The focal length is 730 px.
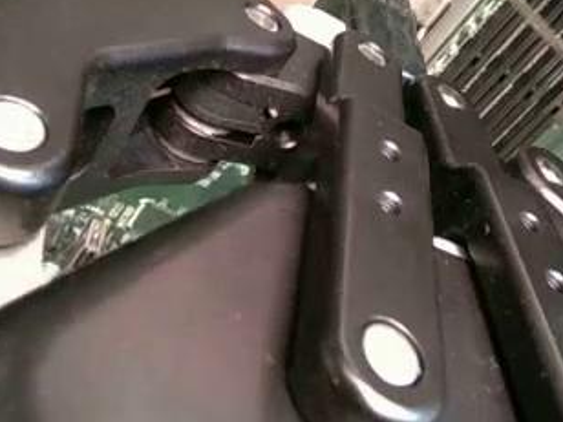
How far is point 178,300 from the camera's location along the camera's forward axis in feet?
0.233

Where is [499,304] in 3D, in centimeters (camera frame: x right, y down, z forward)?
(2.7, 1.1, 8.9)

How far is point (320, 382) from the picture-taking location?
0.216 ft

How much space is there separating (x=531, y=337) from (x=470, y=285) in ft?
0.045

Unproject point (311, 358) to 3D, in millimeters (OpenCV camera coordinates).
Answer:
(3, 13, 68)

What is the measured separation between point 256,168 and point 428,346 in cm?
5.6

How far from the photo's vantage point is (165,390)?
63mm

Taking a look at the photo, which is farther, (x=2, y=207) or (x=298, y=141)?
(x=298, y=141)

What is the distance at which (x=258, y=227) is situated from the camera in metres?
0.084

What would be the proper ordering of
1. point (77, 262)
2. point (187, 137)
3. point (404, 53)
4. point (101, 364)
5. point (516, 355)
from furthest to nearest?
point (77, 262), point (404, 53), point (187, 137), point (516, 355), point (101, 364)

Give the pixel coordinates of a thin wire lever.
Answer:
(556, 44)

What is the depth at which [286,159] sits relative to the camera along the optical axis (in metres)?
0.118

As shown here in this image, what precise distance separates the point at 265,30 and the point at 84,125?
0.033 metres

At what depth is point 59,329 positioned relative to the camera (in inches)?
2.47

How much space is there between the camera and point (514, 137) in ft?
0.718

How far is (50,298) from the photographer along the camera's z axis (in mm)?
66

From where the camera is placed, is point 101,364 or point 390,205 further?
point 390,205

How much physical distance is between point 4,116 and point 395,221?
0.044 m
